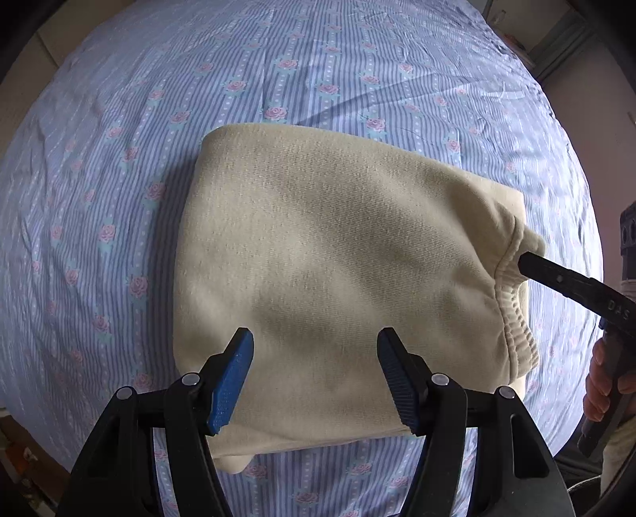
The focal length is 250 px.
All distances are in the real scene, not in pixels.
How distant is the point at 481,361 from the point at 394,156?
0.167 m

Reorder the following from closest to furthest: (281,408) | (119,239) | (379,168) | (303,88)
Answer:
1. (281,408)
2. (379,168)
3. (119,239)
4. (303,88)

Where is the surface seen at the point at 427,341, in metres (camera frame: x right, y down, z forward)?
(0.078, 0.050, 0.150)

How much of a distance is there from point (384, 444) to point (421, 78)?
43.7 centimetres

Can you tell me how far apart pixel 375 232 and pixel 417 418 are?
0.111 meters

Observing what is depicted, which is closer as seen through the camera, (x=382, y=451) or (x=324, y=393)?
(x=324, y=393)

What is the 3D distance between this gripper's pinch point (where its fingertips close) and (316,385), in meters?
0.035

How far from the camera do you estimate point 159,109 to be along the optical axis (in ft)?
0.615

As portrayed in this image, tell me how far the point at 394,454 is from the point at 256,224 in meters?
0.240

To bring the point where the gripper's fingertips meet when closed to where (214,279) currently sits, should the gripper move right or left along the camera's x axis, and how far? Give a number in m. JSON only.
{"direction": "left", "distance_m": 0.059}

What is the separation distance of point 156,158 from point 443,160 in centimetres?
29.2

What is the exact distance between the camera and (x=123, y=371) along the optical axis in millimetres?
158

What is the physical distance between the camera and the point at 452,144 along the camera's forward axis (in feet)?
0.733

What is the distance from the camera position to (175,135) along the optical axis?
18.4 centimetres

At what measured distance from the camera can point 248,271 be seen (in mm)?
138

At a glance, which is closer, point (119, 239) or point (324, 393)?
point (324, 393)

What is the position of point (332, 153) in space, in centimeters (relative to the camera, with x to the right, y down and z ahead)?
(1.1, -7.5, 14.5)

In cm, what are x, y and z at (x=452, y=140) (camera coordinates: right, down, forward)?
(16.1, -15.2, 22.4)

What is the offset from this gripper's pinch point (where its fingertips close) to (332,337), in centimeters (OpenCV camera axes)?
(1.0, 0.5, 1.0)

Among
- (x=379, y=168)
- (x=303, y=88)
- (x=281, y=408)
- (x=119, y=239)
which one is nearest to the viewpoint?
(x=281, y=408)

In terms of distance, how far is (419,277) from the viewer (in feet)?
0.493

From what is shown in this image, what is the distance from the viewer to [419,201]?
152 mm

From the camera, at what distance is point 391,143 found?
0.693ft

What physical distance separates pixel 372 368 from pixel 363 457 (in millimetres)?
121

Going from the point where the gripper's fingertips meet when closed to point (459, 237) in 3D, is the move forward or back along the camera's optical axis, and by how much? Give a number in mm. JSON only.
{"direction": "forward", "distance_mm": 26}

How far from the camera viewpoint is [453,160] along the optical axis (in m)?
0.220

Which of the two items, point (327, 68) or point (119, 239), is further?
point (327, 68)
